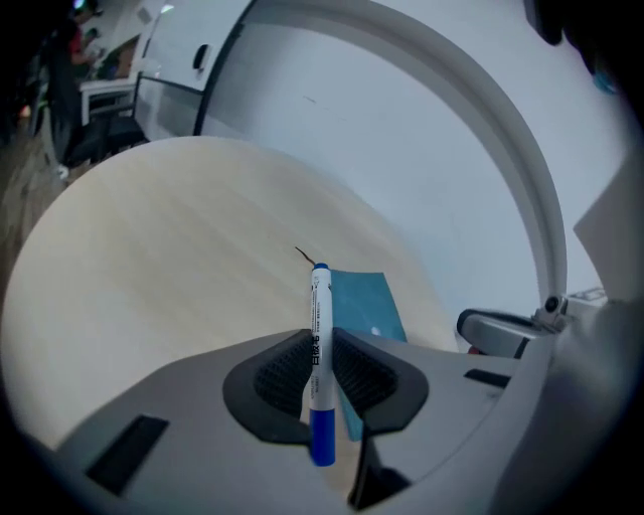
**Are the camera and the spot at column 328, row 229 separated by more than 80 centimeters?**
No.

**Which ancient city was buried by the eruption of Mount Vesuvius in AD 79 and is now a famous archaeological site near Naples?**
The city was Pompeii.

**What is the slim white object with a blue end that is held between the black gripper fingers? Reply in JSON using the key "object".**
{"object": "marker"}

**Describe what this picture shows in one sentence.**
A gripper with black fingers holds a white and blue marker above a round, pale table with a flat blue-green item on it, with a dark chair and a person in the background.

**Relative to the camera, is the spot at column 397, row 215 farther off than the spot at column 210, row 347?**
Yes.

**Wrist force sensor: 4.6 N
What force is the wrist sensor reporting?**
The wrist sensor is reporting a force of 4.6 N.

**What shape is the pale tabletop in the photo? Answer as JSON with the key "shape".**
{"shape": "round"}

**Compute the depth of the marker at column 320, row 352 in camera coordinates. I need it in cm. Number only.**
11.0

**Straight-line distance, the marker at column 320, row 352 to the spot at column 351, row 275 in cm? Number only.**
15.9

